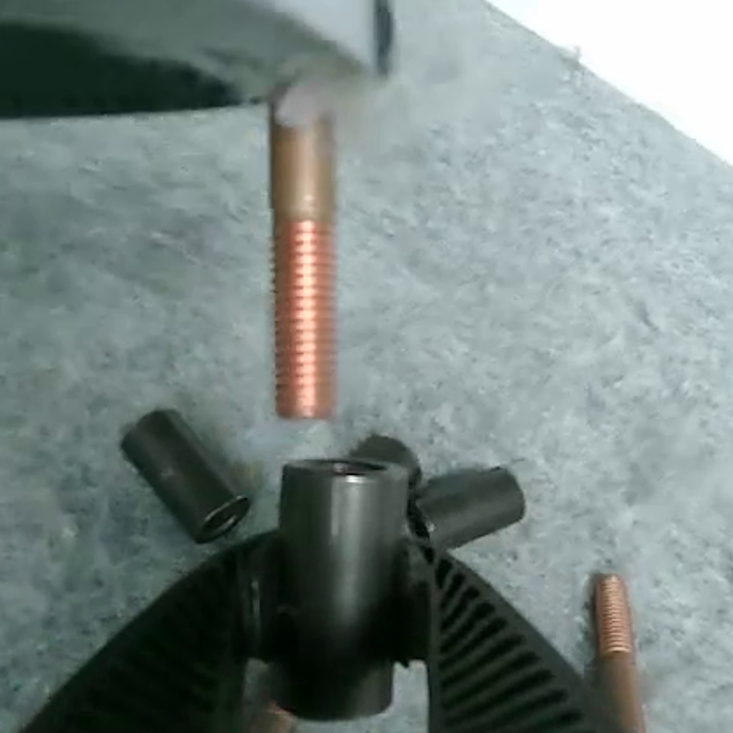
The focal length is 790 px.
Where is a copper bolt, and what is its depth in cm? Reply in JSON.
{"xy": [302, 151], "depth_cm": 11.2}
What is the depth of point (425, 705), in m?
0.19
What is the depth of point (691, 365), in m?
0.31
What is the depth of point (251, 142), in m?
0.31
